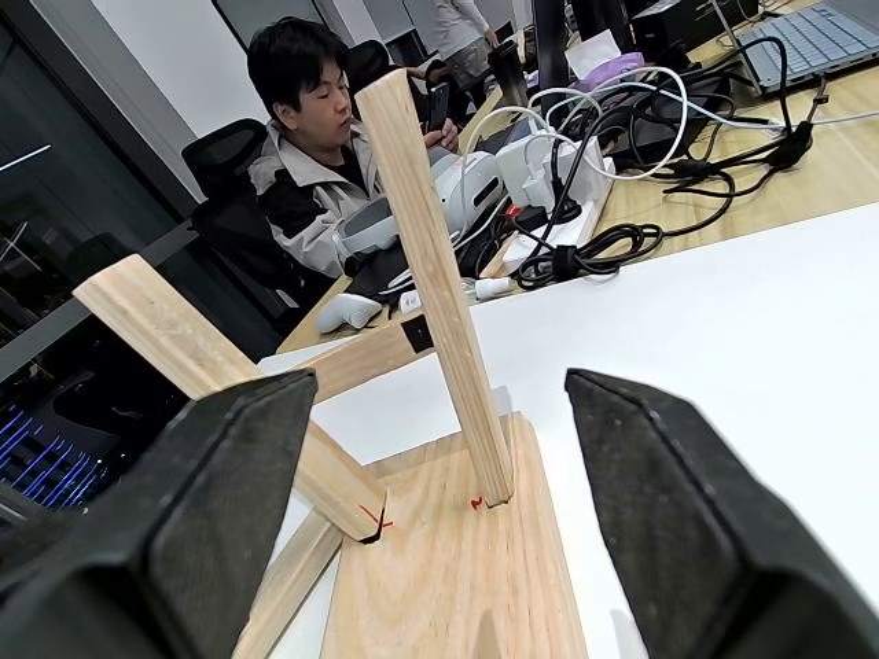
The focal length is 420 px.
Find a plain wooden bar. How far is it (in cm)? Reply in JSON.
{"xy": [386, 106], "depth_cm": 16.1}
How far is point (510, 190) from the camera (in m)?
0.557
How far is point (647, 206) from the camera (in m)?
0.468
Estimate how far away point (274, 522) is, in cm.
8.0
